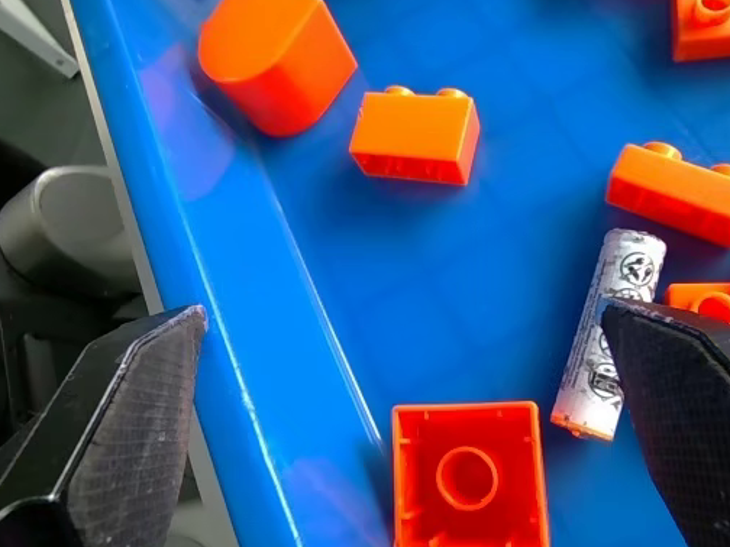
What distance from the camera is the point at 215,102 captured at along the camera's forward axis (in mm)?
177

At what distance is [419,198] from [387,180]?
1.2cm

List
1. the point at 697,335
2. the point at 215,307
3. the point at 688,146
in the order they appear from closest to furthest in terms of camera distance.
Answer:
the point at 697,335
the point at 215,307
the point at 688,146

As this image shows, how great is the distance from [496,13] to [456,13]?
13mm

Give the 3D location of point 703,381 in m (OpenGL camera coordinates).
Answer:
(0.043, -0.014, -0.073)

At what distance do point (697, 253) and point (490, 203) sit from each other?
5.4 cm

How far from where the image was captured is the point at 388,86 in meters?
0.186

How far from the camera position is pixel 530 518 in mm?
119

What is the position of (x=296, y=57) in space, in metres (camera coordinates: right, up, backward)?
(-0.020, 0.063, -0.168)

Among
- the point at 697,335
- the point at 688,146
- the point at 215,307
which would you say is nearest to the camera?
the point at 697,335

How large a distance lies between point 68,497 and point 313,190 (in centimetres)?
13.5

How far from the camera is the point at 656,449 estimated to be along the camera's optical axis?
0.280 feet

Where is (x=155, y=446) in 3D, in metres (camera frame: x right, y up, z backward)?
(-0.028, -0.023, -0.075)

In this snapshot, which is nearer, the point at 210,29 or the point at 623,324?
the point at 623,324

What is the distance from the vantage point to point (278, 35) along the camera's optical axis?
165 millimetres

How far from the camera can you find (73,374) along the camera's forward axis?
7.3 centimetres

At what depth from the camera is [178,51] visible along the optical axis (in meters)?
0.172

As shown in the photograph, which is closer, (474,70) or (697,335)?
(697,335)

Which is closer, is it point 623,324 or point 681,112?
point 623,324

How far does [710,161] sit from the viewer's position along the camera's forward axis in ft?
0.487

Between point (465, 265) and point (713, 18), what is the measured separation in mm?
88

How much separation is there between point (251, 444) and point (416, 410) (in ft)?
0.141

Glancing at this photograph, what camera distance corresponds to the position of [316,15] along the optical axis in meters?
0.166
